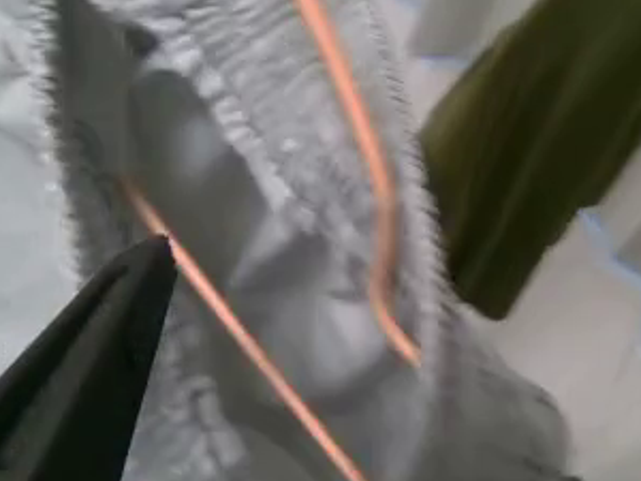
<question>Who's farther from the camera here, pixel (590,240) or pixel (629,452)?
Options: pixel (590,240) | pixel (629,452)</question>
<answer>pixel (590,240)</answer>
<question>Measure the straight-line distance from pixel (556,315) to pixel (590,251).
Options: 0.19m | 0.41m | 0.09m</question>
<answer>0.19m</answer>
<question>Depth estimate for pixel (524,358), please.
Options: 1.27m | 1.83m</question>
<answer>1.27m</answer>
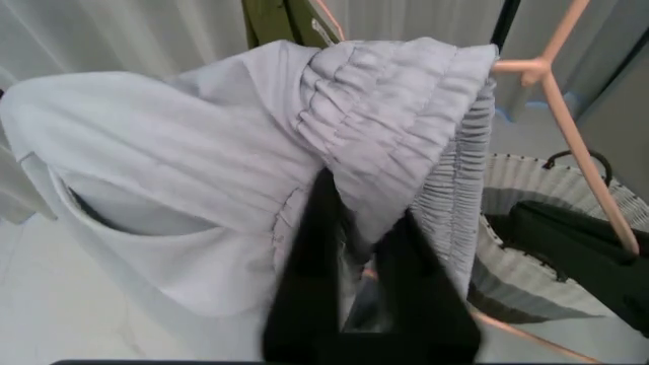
<question>Who's farther from the camera here, pixel (48,313) or pixel (619,167)?
Options: pixel (48,313) | pixel (619,167)</question>
<answer>pixel (619,167)</answer>
<question>Measure the straight-line distance from pixel (62,319) to pixel (71,258).
Options: 0.18m | 0.26m</question>
<answer>0.26m</answer>
<question>Depth estimate for pixel (62,319), please.
Options: 2.59m | 1.21m | 0.27m | 0.57m</question>
<answer>1.21m</answer>
